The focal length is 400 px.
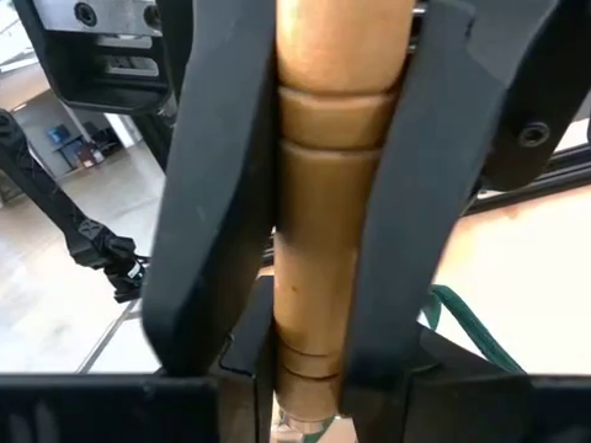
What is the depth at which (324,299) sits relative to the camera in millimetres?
72

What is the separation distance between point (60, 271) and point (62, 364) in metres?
1.805

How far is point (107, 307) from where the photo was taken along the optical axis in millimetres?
2836

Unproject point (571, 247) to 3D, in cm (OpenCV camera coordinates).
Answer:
(30.5, 2.9, 46.1)

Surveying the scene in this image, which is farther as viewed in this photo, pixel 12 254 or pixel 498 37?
pixel 12 254

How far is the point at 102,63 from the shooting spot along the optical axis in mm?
118

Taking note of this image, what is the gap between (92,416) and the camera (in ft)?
0.111

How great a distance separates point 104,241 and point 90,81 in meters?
0.704

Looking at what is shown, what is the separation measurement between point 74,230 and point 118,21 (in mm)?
695

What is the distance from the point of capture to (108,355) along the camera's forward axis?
229.9 cm

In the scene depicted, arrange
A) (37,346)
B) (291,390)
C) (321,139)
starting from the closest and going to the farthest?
(321,139) < (291,390) < (37,346)

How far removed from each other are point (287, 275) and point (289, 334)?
0.014 m

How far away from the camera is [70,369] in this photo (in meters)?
2.329

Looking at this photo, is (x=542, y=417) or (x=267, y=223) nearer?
(x=542, y=417)

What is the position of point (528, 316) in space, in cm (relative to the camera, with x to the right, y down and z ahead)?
(22.9, 9.4, 40.8)

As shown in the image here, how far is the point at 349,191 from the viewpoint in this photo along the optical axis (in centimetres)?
6.2

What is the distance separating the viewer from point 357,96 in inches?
2.16

